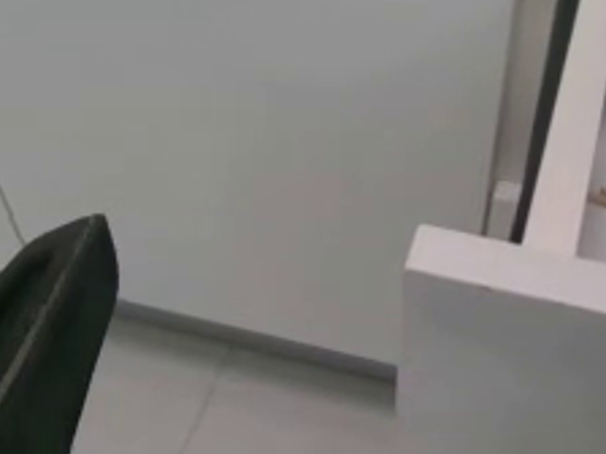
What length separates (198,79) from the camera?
527 mm

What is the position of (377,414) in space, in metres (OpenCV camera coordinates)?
(0.060, 0.154, 0.707)

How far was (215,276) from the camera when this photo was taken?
0.650 metres

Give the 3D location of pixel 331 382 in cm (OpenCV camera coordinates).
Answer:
(2.3, 13.0, 72.4)

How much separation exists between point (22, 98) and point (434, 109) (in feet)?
0.884

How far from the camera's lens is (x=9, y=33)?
549mm

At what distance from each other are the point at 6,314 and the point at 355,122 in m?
0.420

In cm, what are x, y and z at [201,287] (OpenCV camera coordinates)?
(-7.6, 4.7, 66.2)

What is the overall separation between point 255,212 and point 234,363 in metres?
0.199

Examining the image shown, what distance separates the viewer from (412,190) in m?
0.534

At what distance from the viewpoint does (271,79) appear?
0.510m

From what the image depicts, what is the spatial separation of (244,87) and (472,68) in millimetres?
135

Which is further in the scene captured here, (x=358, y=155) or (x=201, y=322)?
(x=201, y=322)

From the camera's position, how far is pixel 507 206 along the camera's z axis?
1.712 ft

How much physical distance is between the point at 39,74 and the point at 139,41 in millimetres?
82

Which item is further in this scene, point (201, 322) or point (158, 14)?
point (201, 322)

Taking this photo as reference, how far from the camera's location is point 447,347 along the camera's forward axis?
9.44 inches

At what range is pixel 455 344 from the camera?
9.35 inches

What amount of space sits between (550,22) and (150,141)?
0.265 meters

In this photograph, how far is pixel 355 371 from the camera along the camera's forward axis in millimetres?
720
